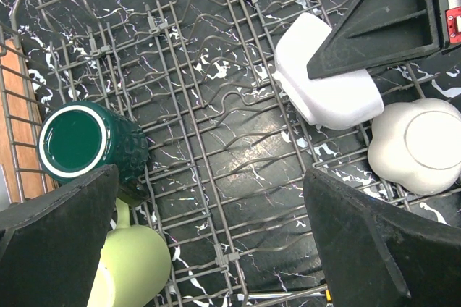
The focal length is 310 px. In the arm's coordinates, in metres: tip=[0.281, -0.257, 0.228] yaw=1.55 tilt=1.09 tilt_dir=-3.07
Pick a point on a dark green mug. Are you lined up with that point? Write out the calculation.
Dark green mug: pixel (90, 144)
Going straight down, the gripper lands at: (244, 189)
Gap right in the picture ≈ -0.135 m
Gap up in the picture ≈ 0.038 m
Picture right, in the arm's axes = (cos(yaw), sin(yaw)) = (cos(1.55), sin(1.55)) = (0.021, 1.000)
Picture up, in the arm's axes = (-sin(yaw), cos(yaw)) = (-1.000, 0.021)
Move = gap right * picture right + gap up * picture up = -0.135 * (0.021, 1.000) + 0.038 * (-1.000, 0.021) = (-0.041, -0.134) m
Goal = tip + move = (0.281, -0.257) + (-0.041, -0.134) = (0.240, -0.391) m
Length of the move = sqrt((-0.041)^2 + (-0.134)^2) = 0.140 m
Lined up (within 0.02 m)? 0.140 >= 0.02, so no
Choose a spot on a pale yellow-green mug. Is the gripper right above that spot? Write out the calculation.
Pale yellow-green mug: pixel (131, 263)
Going straight down, the gripper lands at: (244, 189)
Gap right in the picture ≈ -0.092 m
Gap up in the picture ≈ -0.066 m
Picture right, in the arm's axes = (cos(yaw), sin(yaw)) = (cos(1.55), sin(1.55)) = (0.021, 1.000)
Picture up, in the arm's axes = (-sin(yaw), cos(yaw)) = (-1.000, 0.021)
Move = gap right * picture right + gap up * picture up = -0.092 * (0.021, 1.000) + (-0.066) * (-1.000, 0.021) = (0.064, -0.093) m
Goal = tip + move = (0.281, -0.257) + (0.064, -0.093) = (0.345, -0.350) m
Length of the move = sqrt(0.064^2 + (-0.093)^2) = 0.113 m
Lined up (within 0.02 m)? 0.113 >= 0.02, so no
